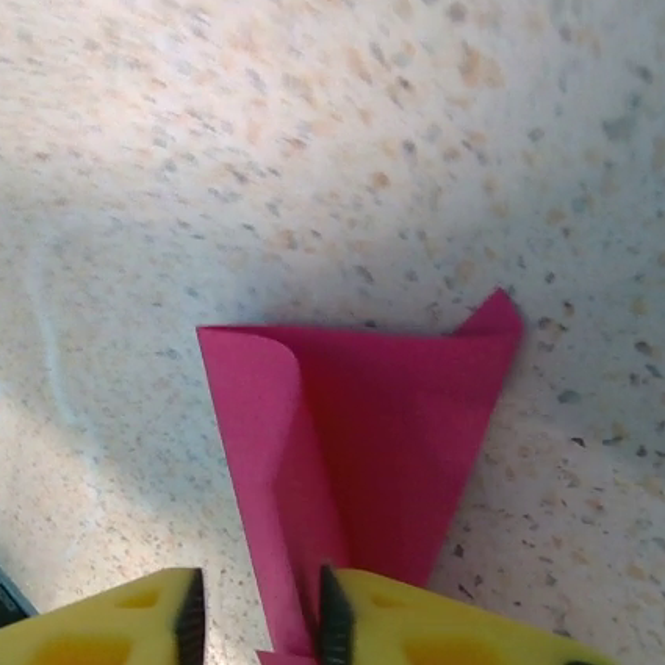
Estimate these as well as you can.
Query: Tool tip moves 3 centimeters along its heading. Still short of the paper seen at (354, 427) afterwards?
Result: yes
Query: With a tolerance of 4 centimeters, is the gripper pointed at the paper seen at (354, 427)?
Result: yes
